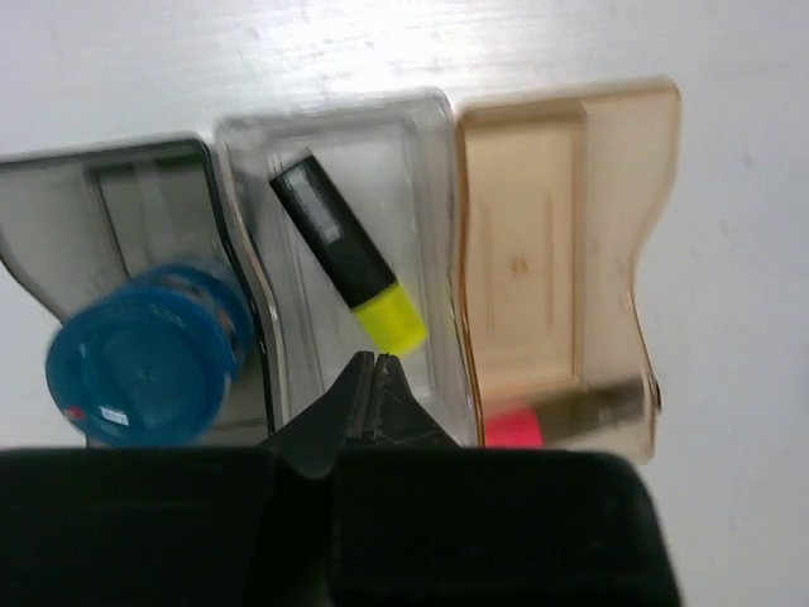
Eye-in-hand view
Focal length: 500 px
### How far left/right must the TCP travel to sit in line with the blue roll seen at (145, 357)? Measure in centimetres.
Something like 8.7 cm left.

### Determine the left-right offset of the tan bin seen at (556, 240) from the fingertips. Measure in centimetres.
Approximately 8.8 cm right.

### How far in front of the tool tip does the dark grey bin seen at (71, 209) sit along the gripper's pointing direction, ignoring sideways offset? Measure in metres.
About 0.097 m along the axis.

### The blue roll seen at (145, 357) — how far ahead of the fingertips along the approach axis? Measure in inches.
Approximately 0.8 in.

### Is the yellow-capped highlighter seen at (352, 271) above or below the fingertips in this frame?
The yellow-capped highlighter seen at (352, 271) appears above the fingertips in the frame.

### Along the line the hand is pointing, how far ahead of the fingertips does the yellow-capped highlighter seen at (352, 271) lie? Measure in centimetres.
Still 7.9 cm.

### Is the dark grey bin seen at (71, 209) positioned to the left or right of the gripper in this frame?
Left, as far as I can tell.

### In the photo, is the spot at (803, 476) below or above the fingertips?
In the photo, the spot at (803, 476) is below the fingertips.

